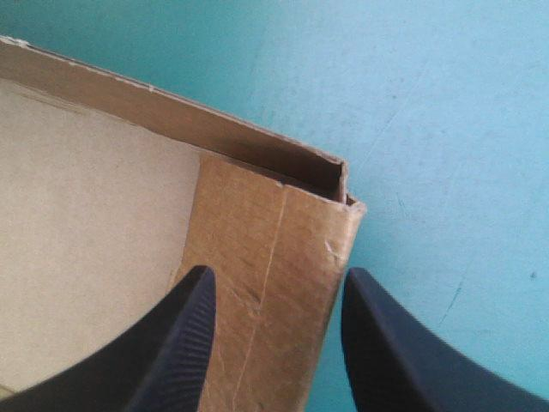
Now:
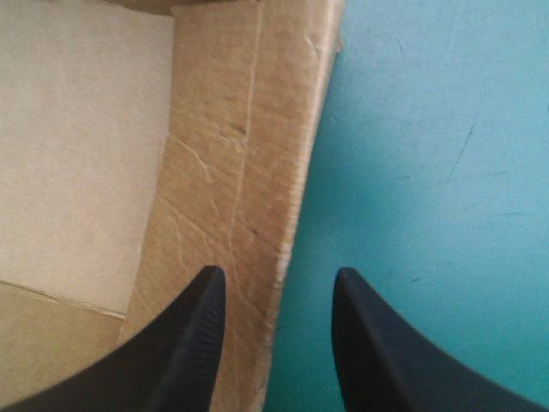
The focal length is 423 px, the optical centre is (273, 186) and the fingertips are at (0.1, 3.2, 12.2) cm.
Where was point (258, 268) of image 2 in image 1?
out of view
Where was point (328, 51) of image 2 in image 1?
[345, 258]
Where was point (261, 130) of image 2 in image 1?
[275, 307]
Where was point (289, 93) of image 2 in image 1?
[306, 286]
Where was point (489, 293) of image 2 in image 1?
out of view
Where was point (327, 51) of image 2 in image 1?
[344, 259]
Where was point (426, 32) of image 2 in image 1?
[424, 189]
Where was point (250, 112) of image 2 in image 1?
[266, 284]
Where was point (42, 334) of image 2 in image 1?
out of view
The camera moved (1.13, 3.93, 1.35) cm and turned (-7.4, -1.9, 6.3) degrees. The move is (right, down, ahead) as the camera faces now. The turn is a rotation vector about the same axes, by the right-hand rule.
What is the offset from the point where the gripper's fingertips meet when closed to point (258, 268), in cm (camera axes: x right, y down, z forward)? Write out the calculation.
Match in image 1: out of view, so can't triangulate
Depth by eye ≈ 13.4 cm
Right of the camera = (x - centre x) * depth / focal length = (258 - 273) * 13.4 / 423 = -0.5 cm
Down from the camera = (y - centre y) * depth / focal length = (268 - 186) * 13.4 / 423 = 2.6 cm
From the fingertips = (right, down, depth) - fingertips = (-0.5, 2.6, 13.4) - (0.1, 3.2, 12.2) = (-0.6, -0.6, 1.2) cm
Between the fingers? maybe
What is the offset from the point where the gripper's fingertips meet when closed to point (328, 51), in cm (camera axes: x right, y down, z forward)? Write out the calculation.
Match in image 1: (345, 258)
Lens distortion: small
With the camera's turn undone = (345, 258) rotated by (7.4, 1.9, -6.3) degrees = (363, 194)
Shift in y = 194 - 51 = 143 px
Pixels from centre = 194 - 186 = 8 px
Depth = (focal length * move down - pixels from centre * move ahead) / shift = (423 * 3.93 - 8 * 1.35) / 143 = (1662.39 - 10.8) / 143 = 1651.59 / 143 = 11.5 cm
Right of the camera = (x - centre x) * depth / focal length = (328 - 273) * 11.5 / 423 = 1.5 cm
Down from the camera = (y - centre y) * depth / focal length = (51 - 186) * 11.5 / 423 = -3.7 cm
From the fingertips = (right, down, depth) - fingertips = (1.5, -3.7, 11.5) - (0.1, 3.2, 12.2) = (1.4, -6.9, -0.7) cm
Between the fingers? no
